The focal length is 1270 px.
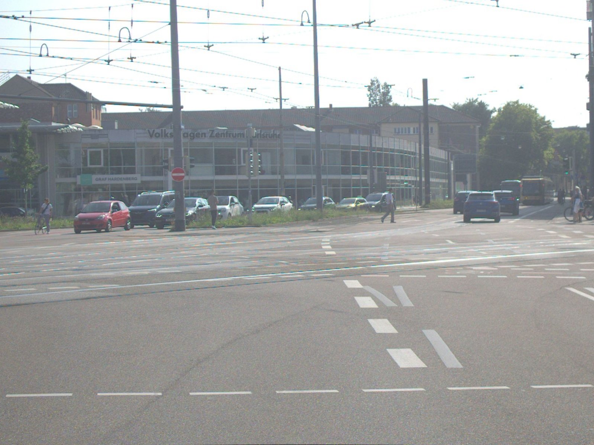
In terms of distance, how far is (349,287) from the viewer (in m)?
20.2

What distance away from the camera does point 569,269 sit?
24.1 meters

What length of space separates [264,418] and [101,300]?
959 cm

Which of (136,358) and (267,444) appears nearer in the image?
(267,444)

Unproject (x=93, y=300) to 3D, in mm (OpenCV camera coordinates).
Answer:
(-2915, 1108, 18233)

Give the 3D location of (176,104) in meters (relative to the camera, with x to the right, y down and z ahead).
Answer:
(-5.15, -5.04, 54.58)

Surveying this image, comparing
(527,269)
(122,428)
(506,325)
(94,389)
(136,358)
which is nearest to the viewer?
(122,428)

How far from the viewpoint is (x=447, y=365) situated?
11.8 m

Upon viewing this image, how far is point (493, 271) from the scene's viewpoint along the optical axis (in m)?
23.4

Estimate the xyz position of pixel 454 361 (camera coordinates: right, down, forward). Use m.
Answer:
(1.50, 1.31, 12.08)

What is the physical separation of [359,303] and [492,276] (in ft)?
17.5

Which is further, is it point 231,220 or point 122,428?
point 231,220

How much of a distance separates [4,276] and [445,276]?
26.4ft

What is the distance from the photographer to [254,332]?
1459 centimetres

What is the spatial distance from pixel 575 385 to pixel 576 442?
8.58 ft

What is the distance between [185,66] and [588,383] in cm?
4480

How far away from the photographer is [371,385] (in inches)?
415

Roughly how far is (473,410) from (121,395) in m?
2.69

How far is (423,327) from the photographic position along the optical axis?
1509cm

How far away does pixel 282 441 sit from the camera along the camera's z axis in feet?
25.9

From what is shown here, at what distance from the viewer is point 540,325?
15285 mm

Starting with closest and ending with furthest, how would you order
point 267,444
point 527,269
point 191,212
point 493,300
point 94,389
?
point 267,444
point 94,389
point 493,300
point 527,269
point 191,212

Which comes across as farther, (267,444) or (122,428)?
(122,428)
